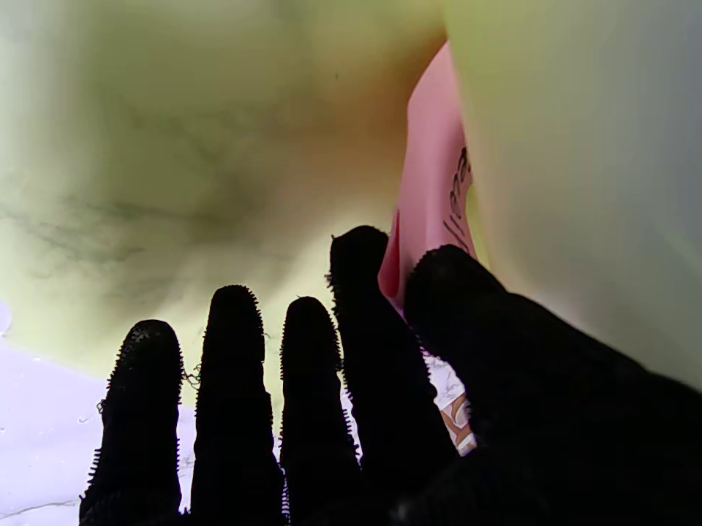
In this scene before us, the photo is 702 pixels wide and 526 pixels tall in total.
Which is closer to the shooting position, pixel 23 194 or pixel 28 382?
pixel 23 194

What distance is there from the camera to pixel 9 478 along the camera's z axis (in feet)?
0.521

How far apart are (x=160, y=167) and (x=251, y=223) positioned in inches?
1.58

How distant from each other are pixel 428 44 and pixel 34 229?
0.141 meters

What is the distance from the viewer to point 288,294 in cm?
18.8

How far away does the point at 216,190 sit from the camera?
13.2 centimetres

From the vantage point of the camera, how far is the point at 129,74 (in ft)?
0.322

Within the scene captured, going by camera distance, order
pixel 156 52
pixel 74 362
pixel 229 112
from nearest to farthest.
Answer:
pixel 156 52, pixel 229 112, pixel 74 362

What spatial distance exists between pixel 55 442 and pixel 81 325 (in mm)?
69

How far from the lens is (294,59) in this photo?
0.120 meters

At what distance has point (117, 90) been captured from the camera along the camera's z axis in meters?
0.098

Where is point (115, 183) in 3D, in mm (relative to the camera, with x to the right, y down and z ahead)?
(-68, -23, 112)

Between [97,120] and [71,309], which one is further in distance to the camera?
[71,309]

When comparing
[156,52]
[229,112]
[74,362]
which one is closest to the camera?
[156,52]

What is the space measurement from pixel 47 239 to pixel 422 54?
0.451 ft

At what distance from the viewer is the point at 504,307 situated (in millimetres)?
70

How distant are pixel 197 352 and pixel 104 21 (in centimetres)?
13.0

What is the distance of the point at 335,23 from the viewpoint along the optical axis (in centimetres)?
12.1

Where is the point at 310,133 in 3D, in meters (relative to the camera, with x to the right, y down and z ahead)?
(-0.014, -0.045, 0.139)

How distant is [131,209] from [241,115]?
0.045m

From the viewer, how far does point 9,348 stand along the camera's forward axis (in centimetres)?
12.4

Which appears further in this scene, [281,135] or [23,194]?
[281,135]

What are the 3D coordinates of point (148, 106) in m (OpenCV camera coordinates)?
(-0.055, -0.042, 0.105)
